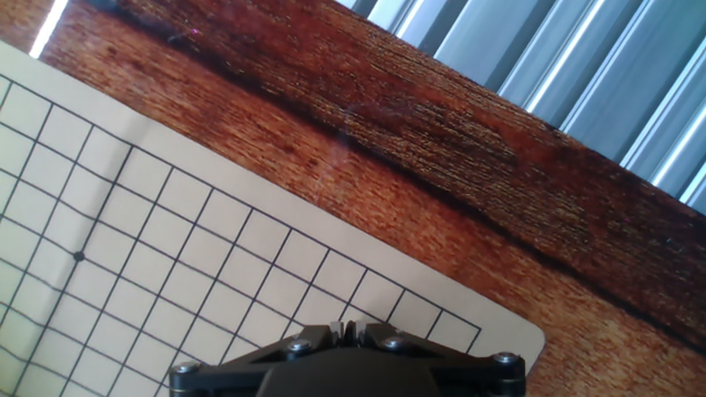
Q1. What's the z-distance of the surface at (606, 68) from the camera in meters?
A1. 0.264 m

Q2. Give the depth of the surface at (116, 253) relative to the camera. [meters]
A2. 0.273 m

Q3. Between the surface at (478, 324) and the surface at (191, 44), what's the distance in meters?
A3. 0.216 m

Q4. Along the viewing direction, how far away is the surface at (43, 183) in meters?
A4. 0.269 m

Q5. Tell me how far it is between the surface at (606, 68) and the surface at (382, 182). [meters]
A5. 0.132 m

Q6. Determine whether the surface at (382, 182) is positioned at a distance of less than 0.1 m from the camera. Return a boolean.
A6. False

